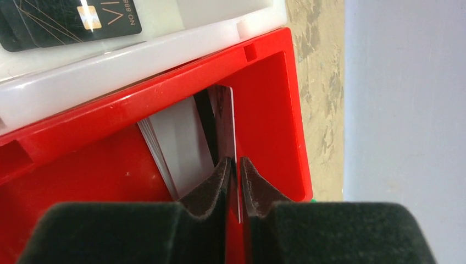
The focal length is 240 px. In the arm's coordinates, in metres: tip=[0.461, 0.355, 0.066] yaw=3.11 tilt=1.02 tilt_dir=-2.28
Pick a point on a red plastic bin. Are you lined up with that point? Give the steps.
Red plastic bin: at (67, 143)
Spot straight below the gripper: (197, 150)
Error right in the image ~ -0.090 m
Error up in the image ~ 0.028 m
Image right, in the arm's axes = (cos(yaw), sin(yaw)) = (cos(3.11), sin(3.11)) = (-1.000, 0.032)
Image up, in the arm's axes = (-sin(yaw), cos(yaw)) = (-0.032, -1.000)
Move = error right * image right + error up * image up = -0.090 * (-1.000, 0.032) + 0.028 * (-0.032, -1.000) = (0.089, -0.031) m
New position = tip + move = (0.461, 0.355) + (0.089, -0.031) = (0.550, 0.324) m
Distance to move = sqrt(0.089**2 + (-0.031)**2) = 0.094 m
Lined up (within 0.02 m)? 0.094 >= 0.02, so no
